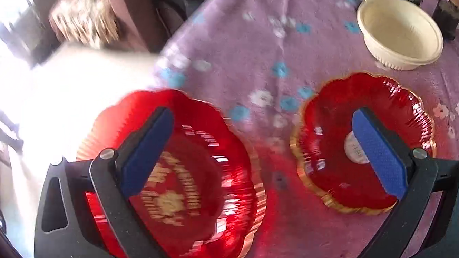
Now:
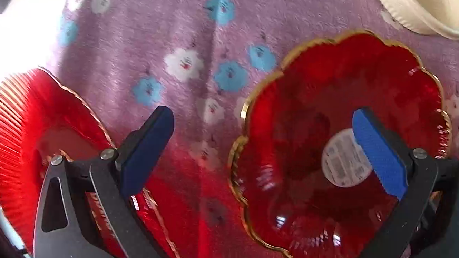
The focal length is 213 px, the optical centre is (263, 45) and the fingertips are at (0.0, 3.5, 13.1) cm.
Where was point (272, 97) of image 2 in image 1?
[312, 109]
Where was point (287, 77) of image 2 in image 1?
[318, 99]
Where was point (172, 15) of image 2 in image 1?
[251, 73]
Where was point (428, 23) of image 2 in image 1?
[406, 62]
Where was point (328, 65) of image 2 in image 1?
[342, 92]
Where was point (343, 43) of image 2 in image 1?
[349, 78]
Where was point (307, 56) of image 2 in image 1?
[328, 87]
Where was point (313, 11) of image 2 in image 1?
[333, 67]
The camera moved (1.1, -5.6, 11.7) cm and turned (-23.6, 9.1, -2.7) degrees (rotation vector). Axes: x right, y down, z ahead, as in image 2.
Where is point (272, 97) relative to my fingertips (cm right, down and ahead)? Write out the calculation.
Match in image 1: (312, 109)
Lens distortion: small
Without the rotation = (312, 109) rotated by (23.6, -9.1, 2.7) degrees = (275, 20)
Parallax in y = 20 - 97 = -77 px
Pixels from centre = 20 - 45 = -25 px
Depth = (focal length × move down - pixels from centre × move ahead) / parallax = (213 × (-5.6) - (-25) × 11.7) / (-77) = (-1192.8 - (-292.5)) / (-77) = -900.3 / (-77) = 11.7 cm
Right of the camera = (x - centre x) × depth / focal length = (272 - 263) × 11.7 / 213 = 0.5 cm
Down from the camera = (y - centre y) × depth / focal length = (97 - 45) × 11.7 / 213 = 2.9 cm
From the fingertips = (right, down, depth) - fingertips = (0.5, 2.9, 11.7) - (0.0, 3.5, 13.1) = (0.5, -0.6, -1.4) cm
Between the fingers? yes
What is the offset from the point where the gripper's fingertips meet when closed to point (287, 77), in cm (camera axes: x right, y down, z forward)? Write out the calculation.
Match in image 1: (318, 99)
Lens distortion: too large to triangulate
Estimated depth ≈ 12.7 cm
Right of the camera = (x - centre x) × depth / focal length = (287 - 263) × 12.7 / 213 = 1.4 cm
Down from the camera = (y - centre y) × depth / focal length = (77 - 45) × 12.7 / 213 = 1.9 cm
From the fingertips = (right, down, depth) - fingertips = (1.4, 1.9, 12.7) - (0.0, 3.5, 13.1) = (1.4, -1.6, -0.4) cm
Between the fingers? maybe
